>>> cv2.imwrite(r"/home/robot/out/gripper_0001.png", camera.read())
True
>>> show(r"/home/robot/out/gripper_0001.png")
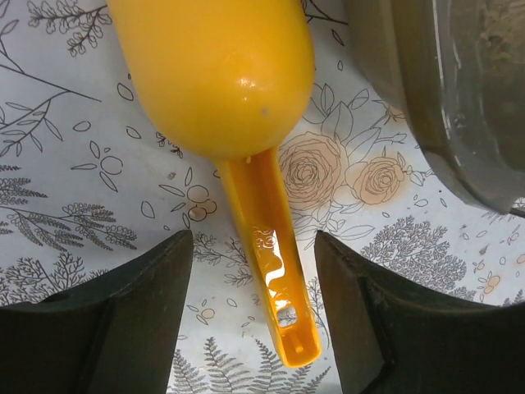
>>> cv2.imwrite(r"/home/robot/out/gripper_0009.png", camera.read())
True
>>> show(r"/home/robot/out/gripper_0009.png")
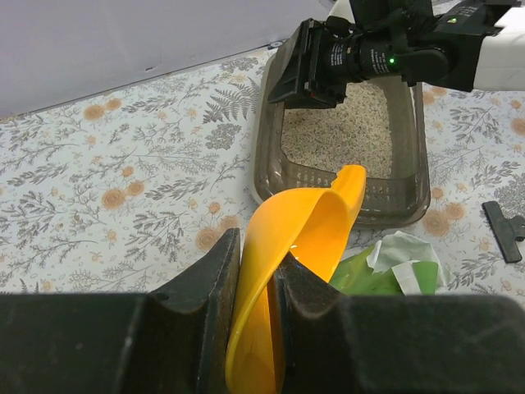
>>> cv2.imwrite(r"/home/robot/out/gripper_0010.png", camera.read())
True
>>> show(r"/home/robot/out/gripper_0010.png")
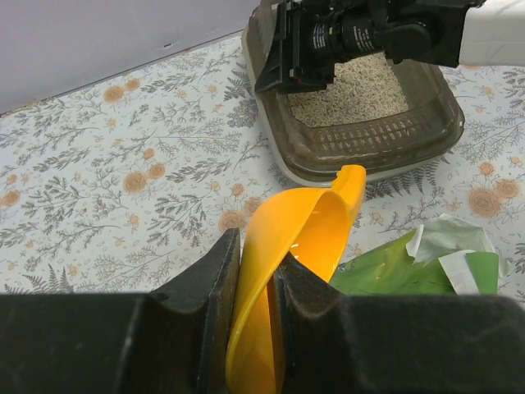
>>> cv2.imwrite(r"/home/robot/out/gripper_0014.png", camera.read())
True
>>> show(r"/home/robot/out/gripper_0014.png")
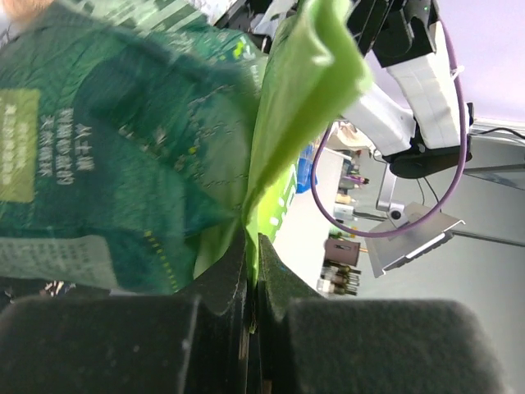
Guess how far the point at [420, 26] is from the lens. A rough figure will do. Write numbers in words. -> Thirty-one centimetres
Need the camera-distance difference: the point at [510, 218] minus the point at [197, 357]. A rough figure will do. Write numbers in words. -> Three hundred twenty-eight centimetres
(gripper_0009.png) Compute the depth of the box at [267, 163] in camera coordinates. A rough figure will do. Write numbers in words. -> Forty-seven centimetres
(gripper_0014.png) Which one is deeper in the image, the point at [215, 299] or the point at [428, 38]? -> The point at [428, 38]
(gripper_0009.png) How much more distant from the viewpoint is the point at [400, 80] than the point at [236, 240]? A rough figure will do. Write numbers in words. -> Forty-one centimetres
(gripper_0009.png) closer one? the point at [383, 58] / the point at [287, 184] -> The point at [383, 58]
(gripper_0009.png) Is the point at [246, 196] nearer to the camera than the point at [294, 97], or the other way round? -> The point at [294, 97]
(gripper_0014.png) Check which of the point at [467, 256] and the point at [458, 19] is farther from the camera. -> The point at [467, 256]
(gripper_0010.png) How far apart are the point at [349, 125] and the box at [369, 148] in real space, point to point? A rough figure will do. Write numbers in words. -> Four centimetres
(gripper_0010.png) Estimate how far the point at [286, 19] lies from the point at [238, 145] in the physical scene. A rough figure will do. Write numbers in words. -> Twenty-one centimetres
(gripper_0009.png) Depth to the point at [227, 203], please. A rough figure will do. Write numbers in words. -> Fifty-four centimetres
